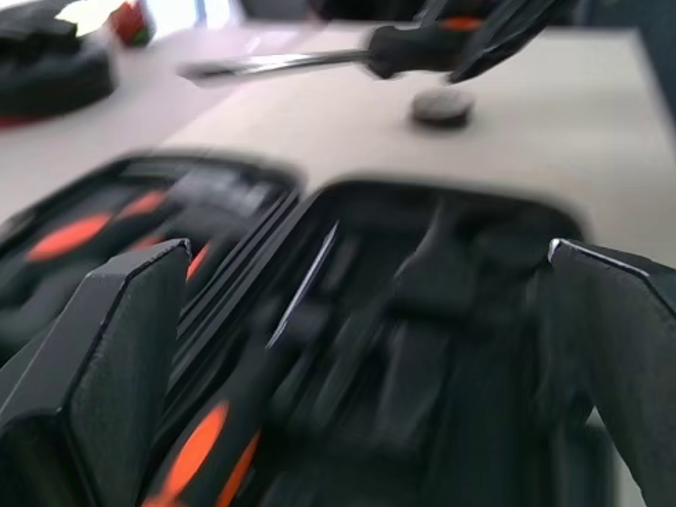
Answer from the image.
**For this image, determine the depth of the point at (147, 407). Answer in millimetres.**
81 mm.

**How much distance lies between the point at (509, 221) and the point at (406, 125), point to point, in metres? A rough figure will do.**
0.19 m.

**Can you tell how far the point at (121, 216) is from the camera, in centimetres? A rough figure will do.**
28 cm.

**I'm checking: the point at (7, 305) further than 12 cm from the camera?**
Yes.

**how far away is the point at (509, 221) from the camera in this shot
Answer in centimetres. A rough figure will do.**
28 cm.

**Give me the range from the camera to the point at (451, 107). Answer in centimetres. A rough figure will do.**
45 cm.

